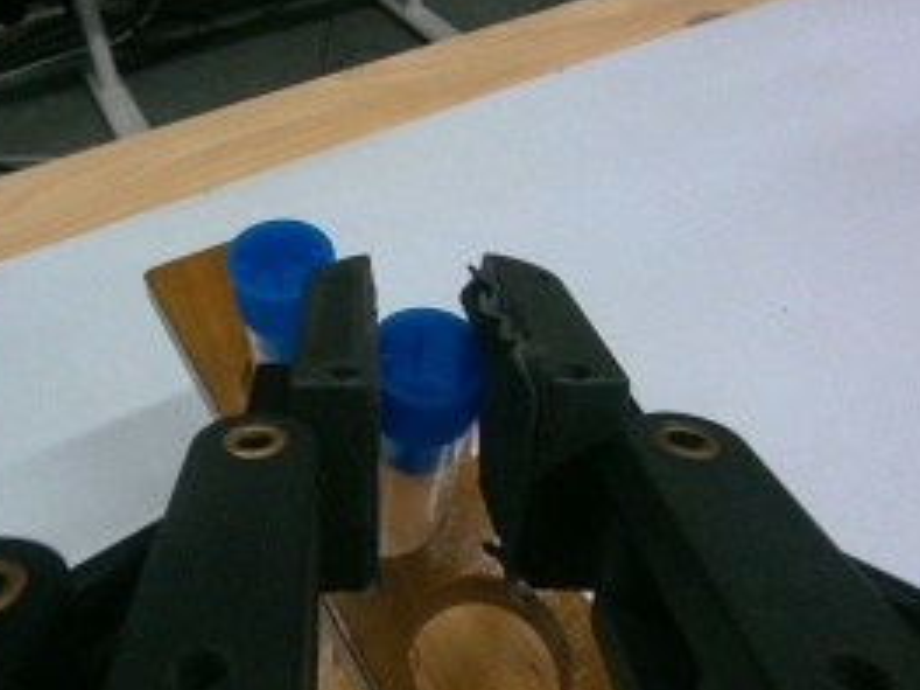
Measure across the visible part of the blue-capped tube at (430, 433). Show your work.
Physical span: about 3.1 cm
Endpoints: (430, 309), (430, 537)
Span in the image = 537 - 309 = 228 px
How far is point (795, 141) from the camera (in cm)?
34.7
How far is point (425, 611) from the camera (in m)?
0.095
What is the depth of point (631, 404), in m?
0.078
